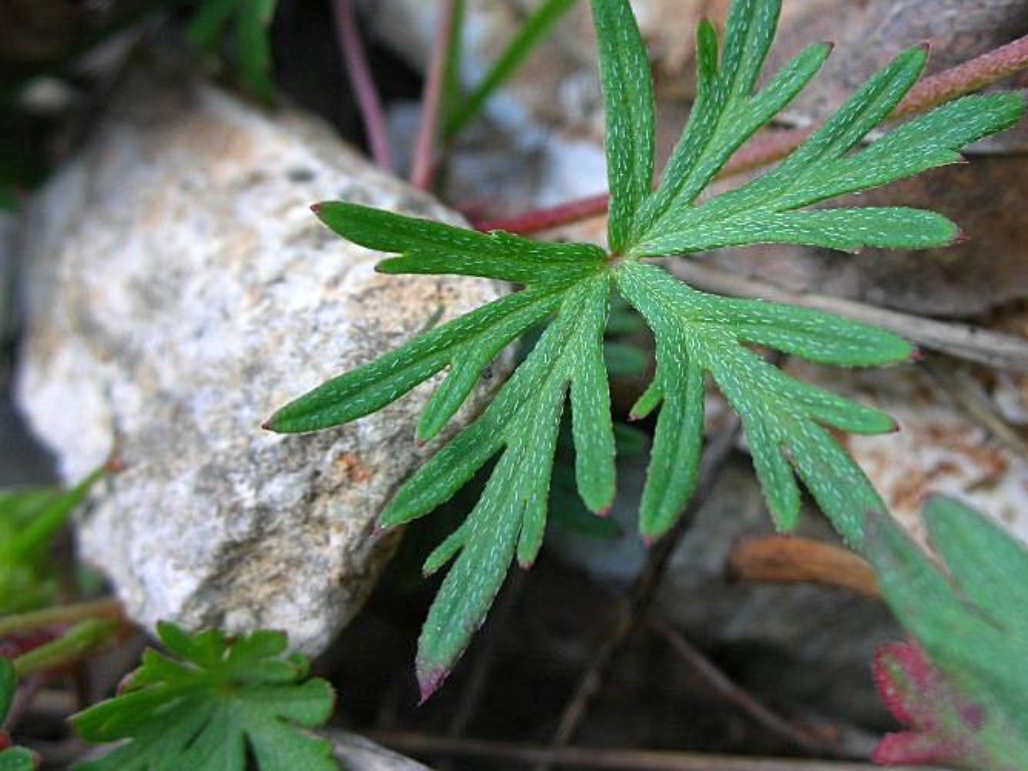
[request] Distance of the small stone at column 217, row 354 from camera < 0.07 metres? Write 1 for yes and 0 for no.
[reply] 0
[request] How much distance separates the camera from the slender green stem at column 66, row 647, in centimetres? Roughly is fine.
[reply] Around 13 centimetres.
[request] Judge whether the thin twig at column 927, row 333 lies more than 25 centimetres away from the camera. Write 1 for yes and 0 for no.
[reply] 0
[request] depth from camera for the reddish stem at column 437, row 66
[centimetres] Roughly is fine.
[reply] Looks like 16 centimetres.
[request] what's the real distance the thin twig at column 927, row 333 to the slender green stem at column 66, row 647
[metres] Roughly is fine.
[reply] That's roughly 0.07 metres.
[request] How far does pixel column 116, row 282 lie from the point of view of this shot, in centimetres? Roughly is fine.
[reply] That's 16 centimetres.
